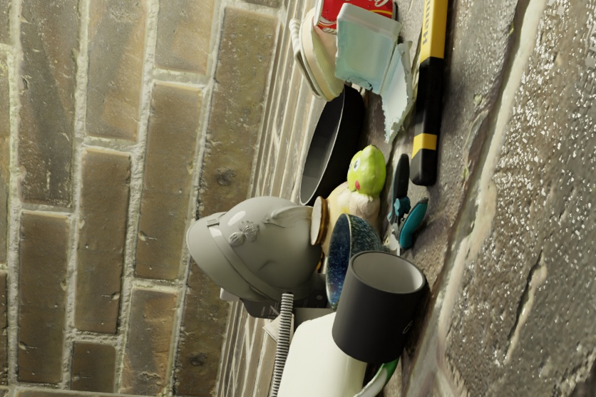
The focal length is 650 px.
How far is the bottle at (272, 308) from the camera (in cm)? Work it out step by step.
Endpoints: (220, 298), (325, 279)
Real size ≈ 17.7 cm
Size in pixels = √((325 - 220)² + (298 - 279)²) = 107 px
Depth = focal length · real size / size in pixels = 650 · 17.7 / 107 = 107.5 cm
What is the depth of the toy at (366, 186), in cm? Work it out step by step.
Endpoints: (373, 145), (361, 217)
Real size ≈ 9.6 cm
Size in pixels = √((373 - 361)² + (217 - 145)²) = 73 px
Depth = focal length · real size / size in pixels = 650 · 9.6 / 73 = 85.5 cm
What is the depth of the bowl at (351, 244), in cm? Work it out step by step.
Endpoints: (380, 238), (327, 296)
Real size ≈ 9.5 cm
Size in pixels = √((380 - 327)² + (296 - 238)²) = 79 px
Depth = focal length · real size / size in pixels = 650 · 9.5 / 79 = 78.2 cm
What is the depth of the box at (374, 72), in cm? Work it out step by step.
Endpoints: (386, 17), (386, 142)
Real size ≈ 14.2 cm
Size in pixels = 142 - 17 = 125 px
Depth = focal length · real size / size in pixels = 650 · 14.2 / 125 = 73.8 cm
